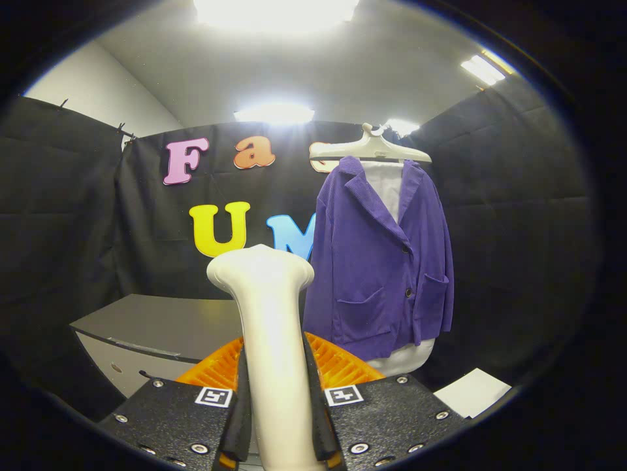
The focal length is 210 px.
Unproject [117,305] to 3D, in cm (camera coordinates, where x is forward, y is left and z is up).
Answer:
(38.4, 54.7, -22.9)

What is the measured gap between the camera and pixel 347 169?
0.53 metres

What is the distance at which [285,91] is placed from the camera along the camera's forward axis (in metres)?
2.30

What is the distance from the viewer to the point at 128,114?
1.14 m

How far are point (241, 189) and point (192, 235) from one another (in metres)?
0.38

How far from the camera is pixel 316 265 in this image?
529mm

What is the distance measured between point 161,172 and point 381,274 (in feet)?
3.90

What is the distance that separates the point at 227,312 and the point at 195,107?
3.31m

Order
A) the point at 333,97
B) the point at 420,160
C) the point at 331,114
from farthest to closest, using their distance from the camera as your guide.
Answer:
1. the point at 331,114
2. the point at 333,97
3. the point at 420,160

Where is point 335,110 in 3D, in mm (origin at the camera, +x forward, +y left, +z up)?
(2802, -433, 2208)

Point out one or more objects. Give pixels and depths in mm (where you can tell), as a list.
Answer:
- white form (405, 357): 487 mm
- purple jacket (383, 261): 520 mm
- white hanger (369, 150)
- white sheet (473, 391)
- garment steamer (272, 339): 105 mm
- grey counter (160, 324): 352 mm

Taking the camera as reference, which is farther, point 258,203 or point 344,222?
point 258,203

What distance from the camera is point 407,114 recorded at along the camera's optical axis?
8.882 feet

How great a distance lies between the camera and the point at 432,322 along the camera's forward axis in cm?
50.8

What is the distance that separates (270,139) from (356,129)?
0.57 metres

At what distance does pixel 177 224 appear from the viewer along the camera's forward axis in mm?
927

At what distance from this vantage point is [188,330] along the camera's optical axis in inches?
13.91

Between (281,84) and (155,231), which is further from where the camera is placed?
(281,84)
